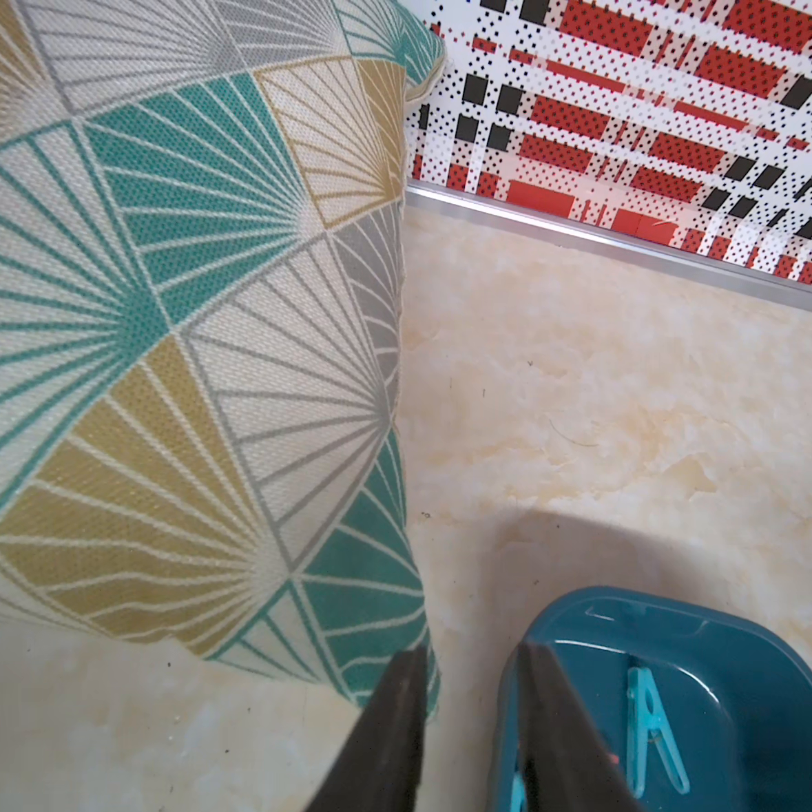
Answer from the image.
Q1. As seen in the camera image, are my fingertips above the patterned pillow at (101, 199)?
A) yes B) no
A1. B

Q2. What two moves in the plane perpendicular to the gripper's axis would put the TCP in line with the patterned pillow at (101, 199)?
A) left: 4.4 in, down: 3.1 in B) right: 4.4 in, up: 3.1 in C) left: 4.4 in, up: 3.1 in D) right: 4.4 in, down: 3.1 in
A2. C

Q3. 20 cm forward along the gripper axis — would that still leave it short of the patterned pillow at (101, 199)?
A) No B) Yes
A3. A

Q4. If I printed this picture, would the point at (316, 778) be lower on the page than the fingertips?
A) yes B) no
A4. A

